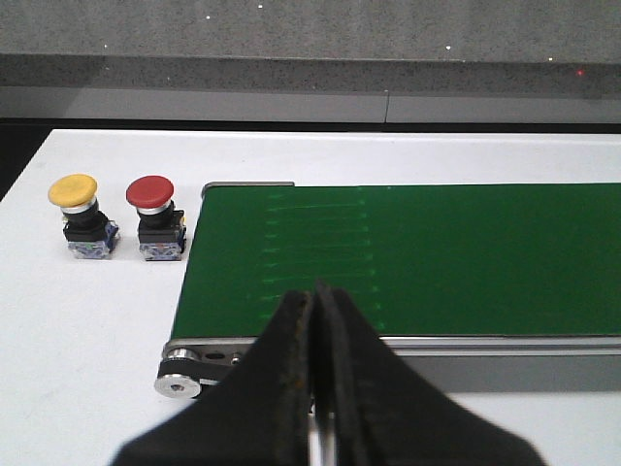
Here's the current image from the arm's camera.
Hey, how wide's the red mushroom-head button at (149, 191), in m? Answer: 0.038 m
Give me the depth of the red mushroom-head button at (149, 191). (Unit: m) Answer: 0.396 m
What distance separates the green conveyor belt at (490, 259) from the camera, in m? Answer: 0.348 m
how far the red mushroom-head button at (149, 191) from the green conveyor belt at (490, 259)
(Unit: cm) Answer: 27.4 cm
